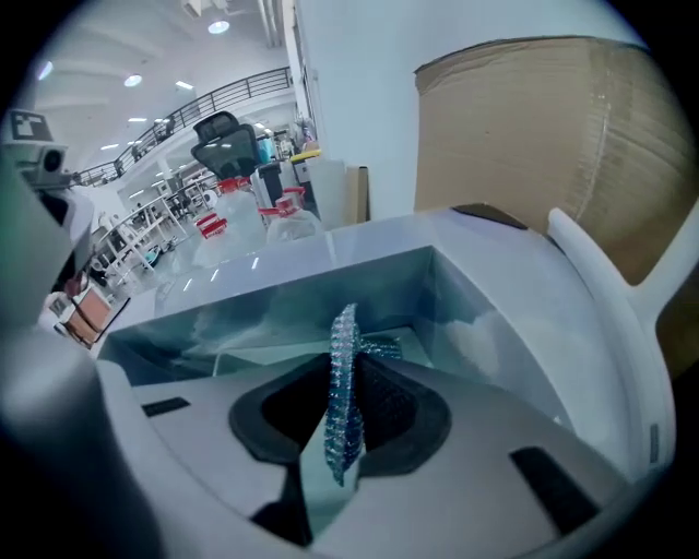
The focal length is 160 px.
Q1. Estimate the camera's range to the sink floor at 251,337. [mm] Return JSON.
A1. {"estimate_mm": 120}

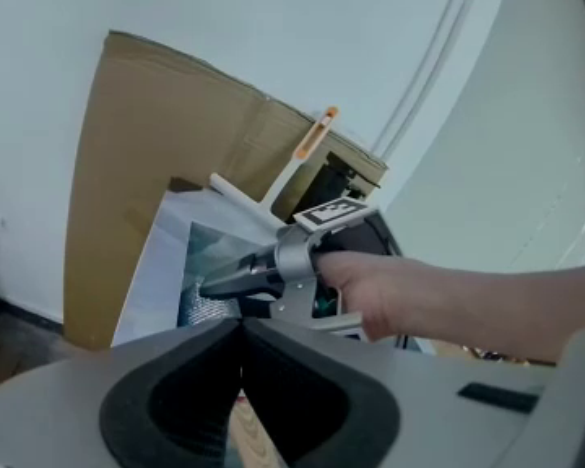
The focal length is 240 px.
Q2. Estimate the camera's range to the brown cardboard sheet at 173,161. [mm] Return JSON.
A2. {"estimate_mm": 407}

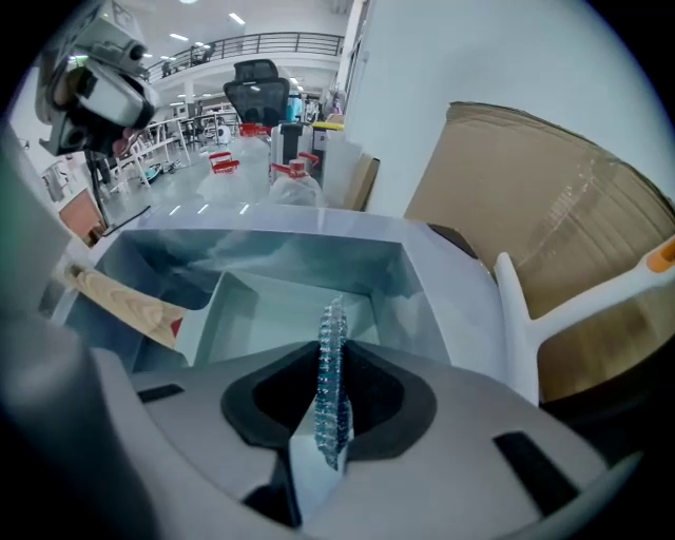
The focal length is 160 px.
Q3. Estimate the camera's range to pixel 378,173. [mm] Return JSON.
A3. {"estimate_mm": 631}

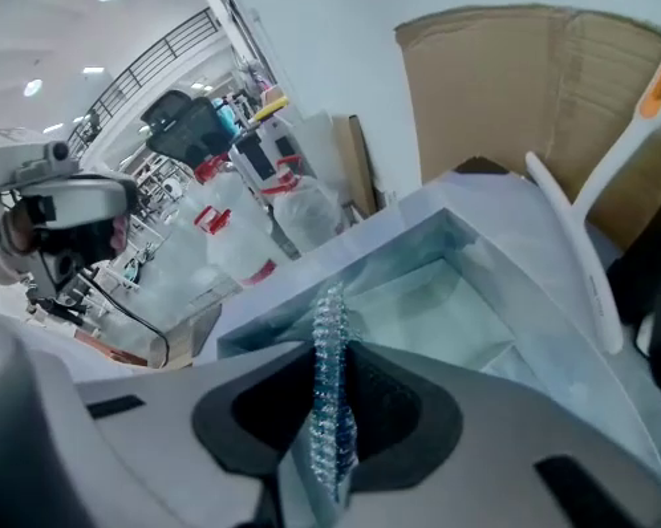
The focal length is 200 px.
Q4. Estimate the camera's range to pixel 161,276. [mm] Return JSON.
A4. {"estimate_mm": 2071}

